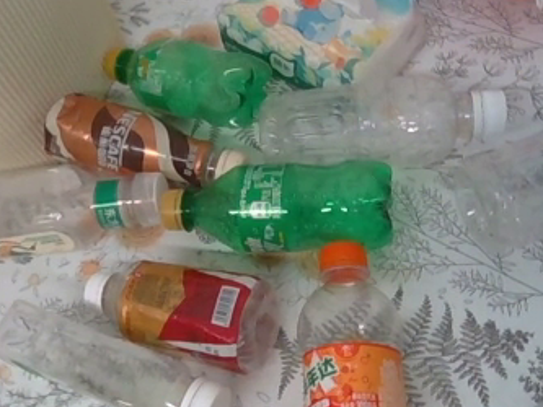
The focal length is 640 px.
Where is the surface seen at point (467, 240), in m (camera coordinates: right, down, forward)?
(0.130, 0.025, 0.449)

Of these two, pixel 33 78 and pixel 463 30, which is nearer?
pixel 33 78

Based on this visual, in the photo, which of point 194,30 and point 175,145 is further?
point 194,30

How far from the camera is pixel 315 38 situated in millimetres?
494

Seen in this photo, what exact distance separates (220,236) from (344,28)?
0.180 metres

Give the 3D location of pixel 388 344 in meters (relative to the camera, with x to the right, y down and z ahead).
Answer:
(0.068, 0.084, 0.389)

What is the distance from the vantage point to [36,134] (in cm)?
50.8

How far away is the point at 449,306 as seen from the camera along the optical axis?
1.405 feet

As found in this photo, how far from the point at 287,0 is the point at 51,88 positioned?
198 mm

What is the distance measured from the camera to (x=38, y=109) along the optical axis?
1.628 ft

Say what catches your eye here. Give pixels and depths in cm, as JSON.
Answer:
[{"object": "patterned packet", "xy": [318, 15], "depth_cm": 49.5}, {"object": "orange-labelled bottle", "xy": [351, 381], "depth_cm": 35.5}]

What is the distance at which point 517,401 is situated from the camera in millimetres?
392

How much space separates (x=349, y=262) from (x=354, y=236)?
0.060 feet

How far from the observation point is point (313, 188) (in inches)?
16.67

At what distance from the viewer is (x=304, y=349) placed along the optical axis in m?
0.407

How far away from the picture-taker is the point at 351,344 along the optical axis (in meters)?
0.366

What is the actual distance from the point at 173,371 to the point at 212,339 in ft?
0.102

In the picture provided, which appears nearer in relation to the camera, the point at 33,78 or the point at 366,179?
the point at 366,179
